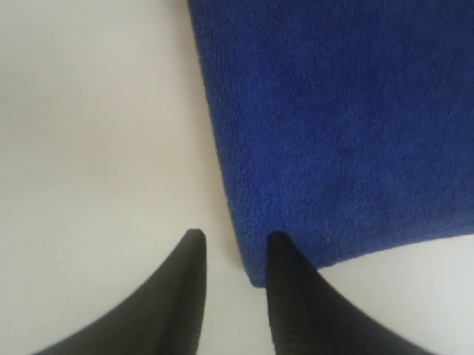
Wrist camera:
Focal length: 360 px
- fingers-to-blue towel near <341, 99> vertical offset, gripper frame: 0.043 metres up
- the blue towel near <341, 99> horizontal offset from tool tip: 0.046 metres right
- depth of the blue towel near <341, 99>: 0.154 metres
